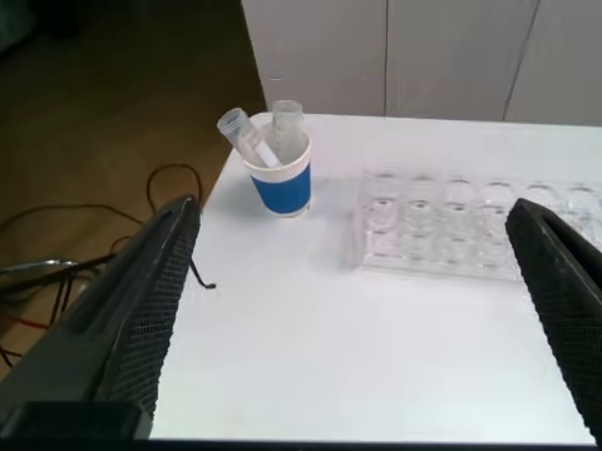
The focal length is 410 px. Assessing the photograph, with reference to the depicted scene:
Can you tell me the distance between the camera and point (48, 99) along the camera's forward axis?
7.318 feet

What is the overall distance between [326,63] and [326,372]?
3.609 feet

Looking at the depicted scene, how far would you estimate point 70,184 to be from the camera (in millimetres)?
1778

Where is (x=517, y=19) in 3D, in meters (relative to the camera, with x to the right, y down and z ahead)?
(0.597, -0.569, 1.086)

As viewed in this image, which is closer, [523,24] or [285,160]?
[285,160]

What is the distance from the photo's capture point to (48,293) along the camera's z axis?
1.398 metres

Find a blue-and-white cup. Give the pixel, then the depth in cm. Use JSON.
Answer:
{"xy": [281, 182], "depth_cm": 43.1}

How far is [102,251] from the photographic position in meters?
1.521

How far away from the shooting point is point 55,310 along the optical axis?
1140 mm

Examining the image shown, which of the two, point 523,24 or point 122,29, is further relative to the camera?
point 122,29

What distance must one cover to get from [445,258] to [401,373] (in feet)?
0.404

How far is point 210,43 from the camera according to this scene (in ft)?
7.696

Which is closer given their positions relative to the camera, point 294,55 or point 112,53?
point 294,55

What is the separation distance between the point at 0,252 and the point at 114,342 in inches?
74.54

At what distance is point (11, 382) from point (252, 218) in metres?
0.430

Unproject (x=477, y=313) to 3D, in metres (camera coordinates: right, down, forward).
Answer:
(0.169, 0.085, 0.382)

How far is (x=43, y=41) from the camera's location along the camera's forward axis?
2.659 m

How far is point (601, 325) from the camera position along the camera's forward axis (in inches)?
2.97
